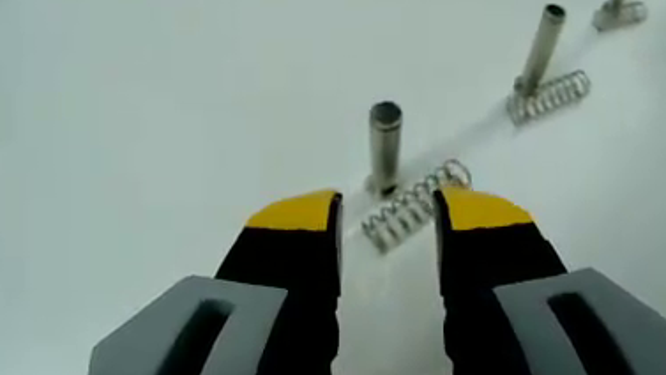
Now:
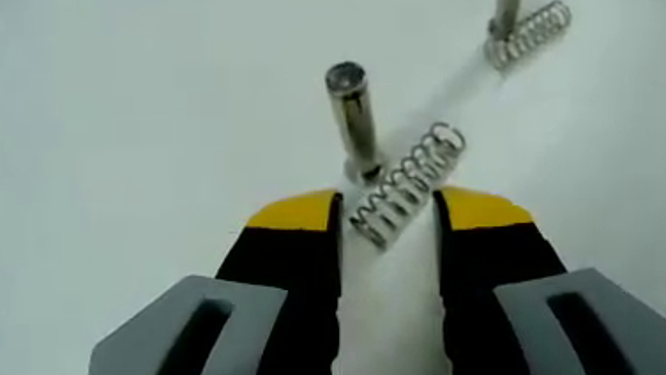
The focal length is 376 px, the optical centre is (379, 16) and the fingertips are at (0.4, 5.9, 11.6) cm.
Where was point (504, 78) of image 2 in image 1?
[518, 132]
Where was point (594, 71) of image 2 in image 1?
[599, 141]
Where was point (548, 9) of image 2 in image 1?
[570, 77]
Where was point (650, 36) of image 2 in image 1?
[660, 117]
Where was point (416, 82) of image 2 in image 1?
[441, 123]
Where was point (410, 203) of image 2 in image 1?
[415, 221]
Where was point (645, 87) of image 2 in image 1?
[642, 164]
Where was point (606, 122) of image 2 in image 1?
[598, 189]
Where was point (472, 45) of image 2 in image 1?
[496, 96]
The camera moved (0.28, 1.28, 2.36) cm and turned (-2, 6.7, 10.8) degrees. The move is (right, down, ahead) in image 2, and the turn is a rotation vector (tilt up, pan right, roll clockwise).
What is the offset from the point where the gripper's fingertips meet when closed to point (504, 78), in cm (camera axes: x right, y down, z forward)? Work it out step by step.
In image 1: (518, 132)
Lens distortion: too large to triangulate
Depth by eye ≈ 16.7 cm
Right of the camera ≈ 5.8 cm
Down from the camera ≈ 2.9 cm
From the fingertips = (right, down, depth) - fingertips = (5.8, 2.9, 16.7) - (0.4, 5.9, 11.6) = (5.4, -3.0, 5.1) cm
Between the fingers? no
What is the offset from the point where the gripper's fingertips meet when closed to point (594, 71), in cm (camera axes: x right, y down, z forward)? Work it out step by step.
In image 1: (599, 141)
Lens distortion: too large to triangulate
Depth by eye ≈ 16.3 cm
Right of the camera ≈ 10.6 cm
Down from the camera ≈ 2.7 cm
From the fingertips = (right, down, depth) - fingertips = (10.6, 2.7, 16.3) - (0.4, 5.9, 11.6) = (10.2, -3.2, 4.7) cm
Between the fingers? no
